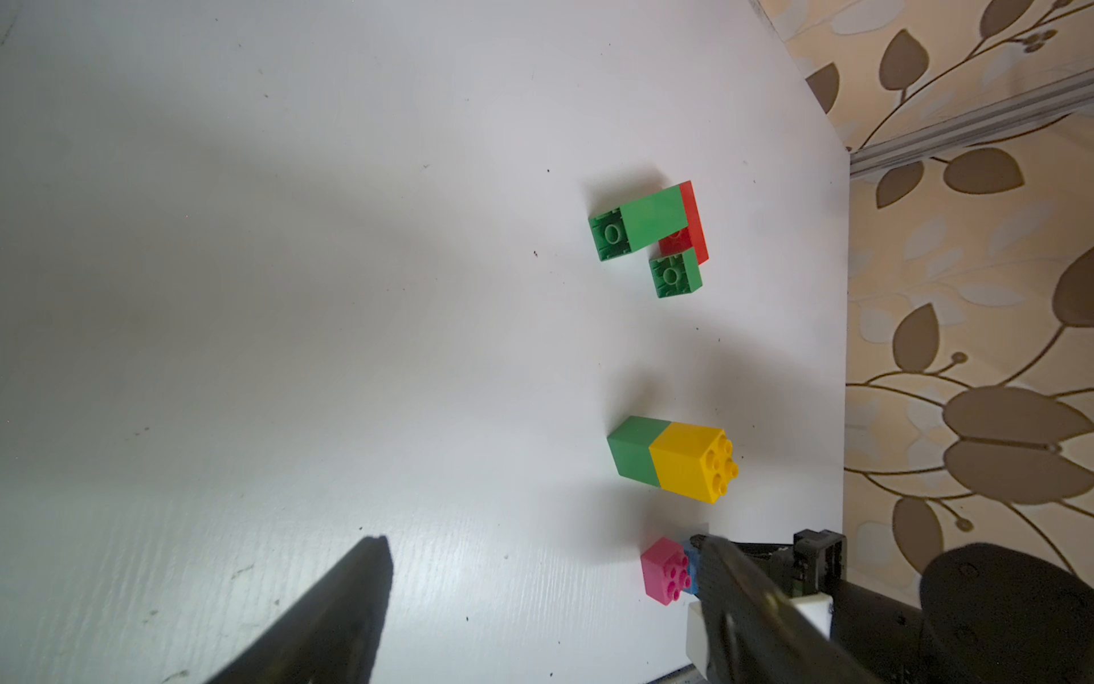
the yellow brick at (693, 452)_width - 56 millimetres.
estimated depth of the yellow brick at (693, 452) - 235 millimetres.
the green brick at (632, 438) z-depth - 269 millimetres.
